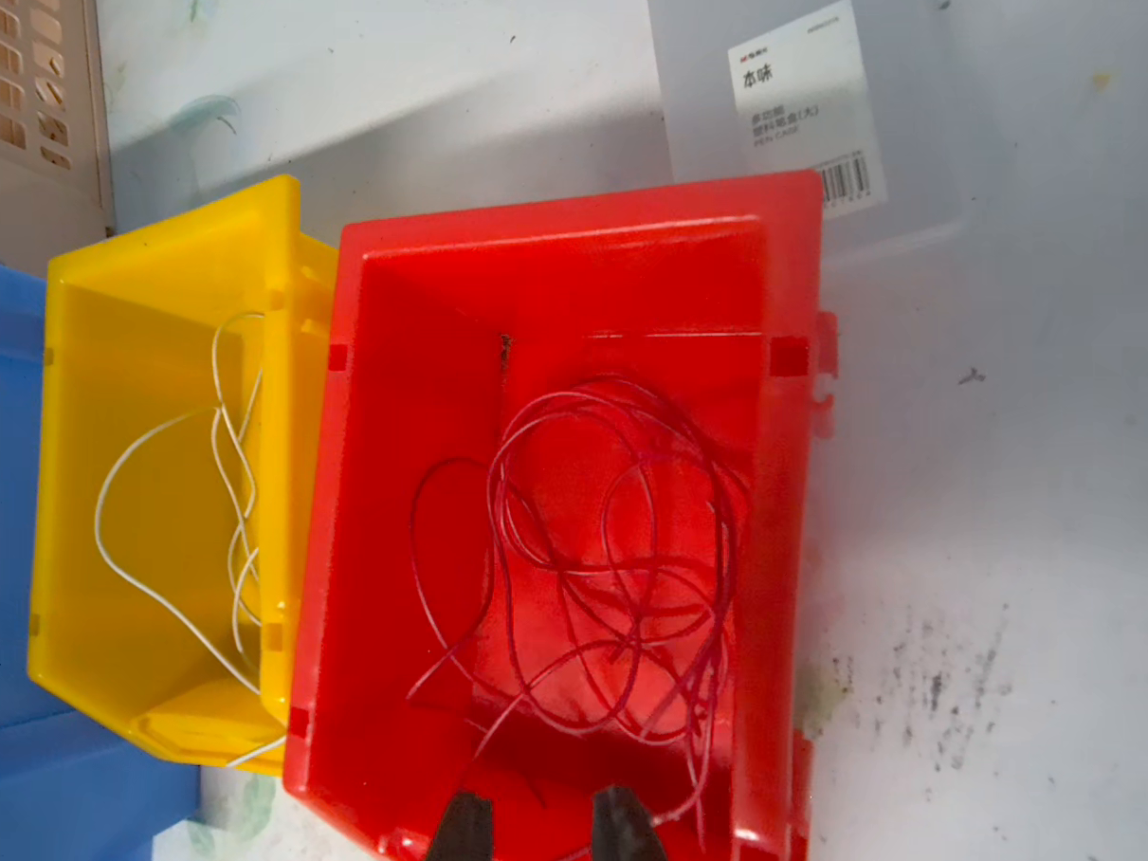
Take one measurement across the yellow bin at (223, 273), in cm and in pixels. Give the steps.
Real span ≈ 18.6 cm
Edge pixels: (146, 749), (197, 210)
Span in pixels = sqrt((197 - 146)^2 + (749 - 210)^2) = 541 px
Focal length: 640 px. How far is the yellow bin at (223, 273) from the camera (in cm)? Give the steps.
Depth = focal length * real span / span in pixels = 640 * 18.6 / 541 = 22.0 cm
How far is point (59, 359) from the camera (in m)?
0.230
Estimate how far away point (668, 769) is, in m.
0.199
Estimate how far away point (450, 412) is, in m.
0.210
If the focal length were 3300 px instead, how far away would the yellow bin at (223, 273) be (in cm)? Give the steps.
Depth = focal length * real span / span in pixels = 3300 * 18.6 / 541 = 113.5 cm
